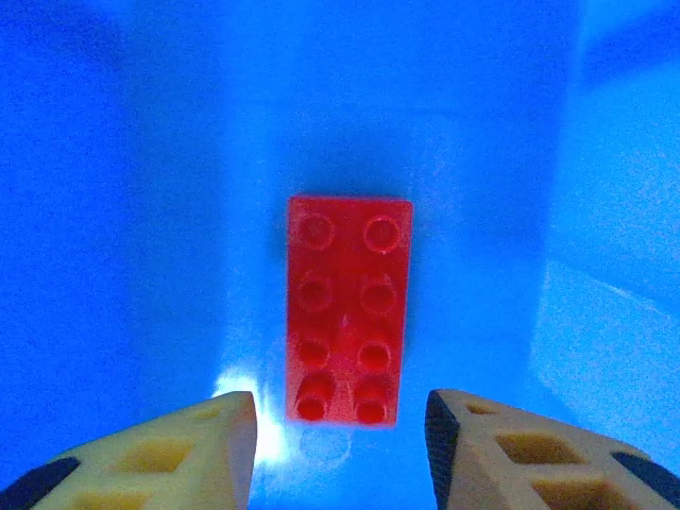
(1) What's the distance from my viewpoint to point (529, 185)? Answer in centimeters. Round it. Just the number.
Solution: 12
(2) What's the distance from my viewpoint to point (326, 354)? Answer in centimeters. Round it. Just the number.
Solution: 11
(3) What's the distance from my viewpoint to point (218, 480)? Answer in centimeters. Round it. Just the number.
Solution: 7
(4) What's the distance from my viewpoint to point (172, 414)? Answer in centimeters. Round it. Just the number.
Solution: 8
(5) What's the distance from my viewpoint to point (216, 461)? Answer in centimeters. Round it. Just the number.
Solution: 6
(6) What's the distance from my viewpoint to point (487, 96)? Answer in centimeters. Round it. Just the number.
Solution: 12
